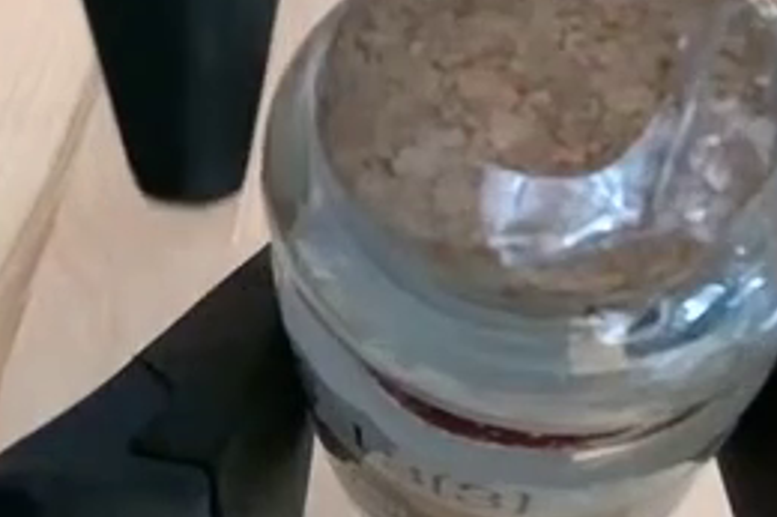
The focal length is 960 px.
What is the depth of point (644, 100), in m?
0.06
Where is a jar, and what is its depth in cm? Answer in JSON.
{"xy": [560, 168], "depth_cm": 5.9}
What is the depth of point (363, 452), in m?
0.08
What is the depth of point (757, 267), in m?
0.06
